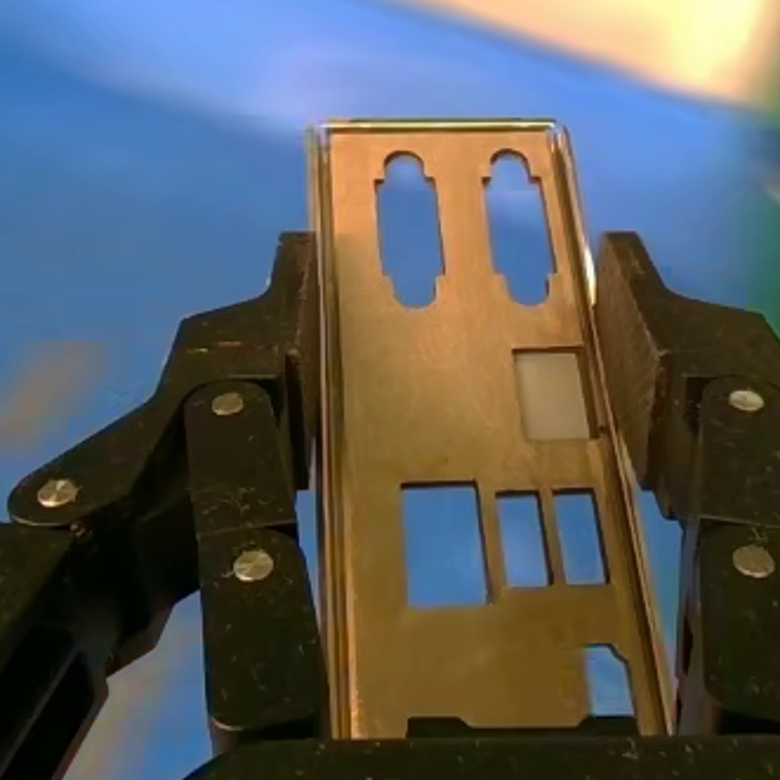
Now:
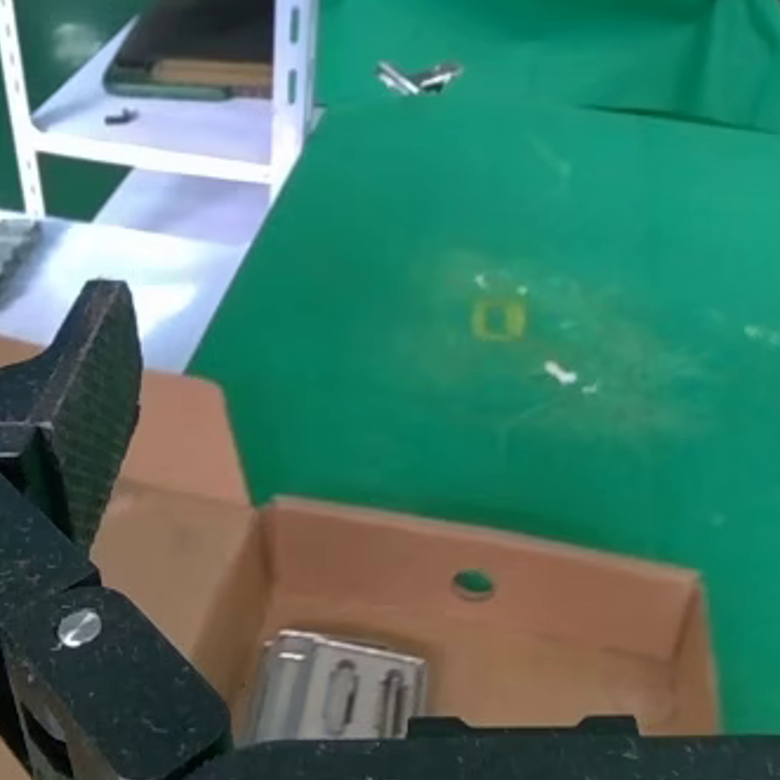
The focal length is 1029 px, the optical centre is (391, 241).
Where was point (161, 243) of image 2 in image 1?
hidden
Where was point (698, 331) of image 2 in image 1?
out of view
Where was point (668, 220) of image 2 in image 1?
out of view
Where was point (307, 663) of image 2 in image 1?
out of view
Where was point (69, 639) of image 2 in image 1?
on the gripper
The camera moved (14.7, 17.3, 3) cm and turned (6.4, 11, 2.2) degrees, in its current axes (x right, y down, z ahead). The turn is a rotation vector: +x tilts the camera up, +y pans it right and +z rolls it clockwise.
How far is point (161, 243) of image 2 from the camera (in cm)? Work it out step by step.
Same point in image 1: hidden, so can't triangulate
Estimated depth: about 83.7 cm
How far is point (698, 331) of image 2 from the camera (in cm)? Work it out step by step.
Same point in image 1: out of view, so can't triangulate
Estimated depth: about 60.5 cm
